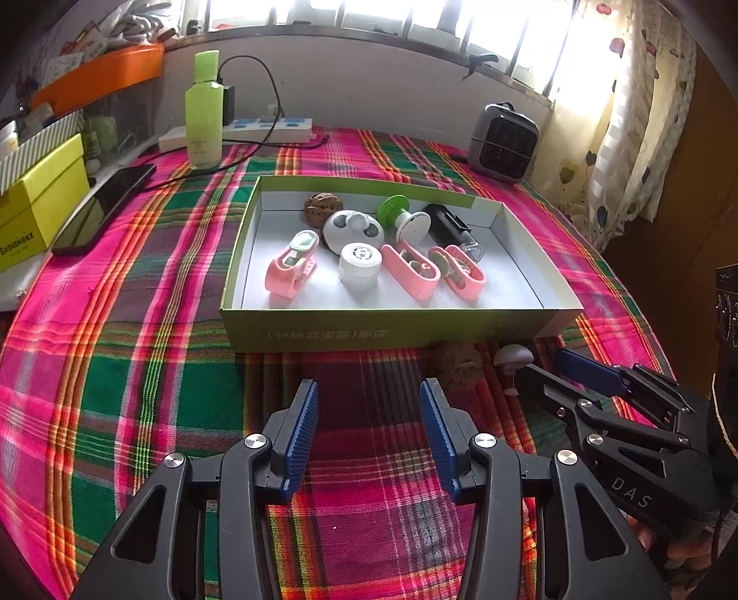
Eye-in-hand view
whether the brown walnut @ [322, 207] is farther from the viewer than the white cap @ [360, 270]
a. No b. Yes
b. Yes
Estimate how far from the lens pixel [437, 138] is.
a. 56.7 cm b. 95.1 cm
a. 56.7 cm
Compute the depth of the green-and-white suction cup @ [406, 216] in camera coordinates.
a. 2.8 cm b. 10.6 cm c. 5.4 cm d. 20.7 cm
d. 20.7 cm
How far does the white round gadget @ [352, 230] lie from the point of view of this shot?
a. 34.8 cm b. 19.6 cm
b. 19.6 cm
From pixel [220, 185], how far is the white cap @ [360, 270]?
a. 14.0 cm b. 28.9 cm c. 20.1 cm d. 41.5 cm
c. 20.1 cm
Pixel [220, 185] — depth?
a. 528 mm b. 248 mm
b. 248 mm
